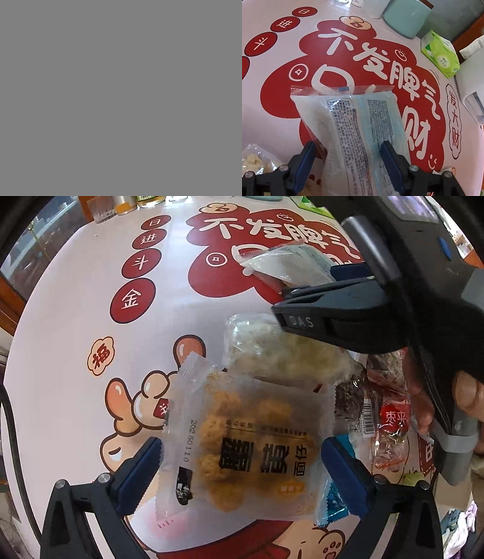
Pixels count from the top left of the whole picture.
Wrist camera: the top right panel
From the viewpoint of this photo, the surface at (273, 65) is 0.133 m away.
Looking through the camera, the teal canister at (408, 13) is about 0.256 m away.
The camera depth at the green tissue pack at (441, 54) is 0.288 m.
The surface at (397, 185) is at a depth of 0.064 m.
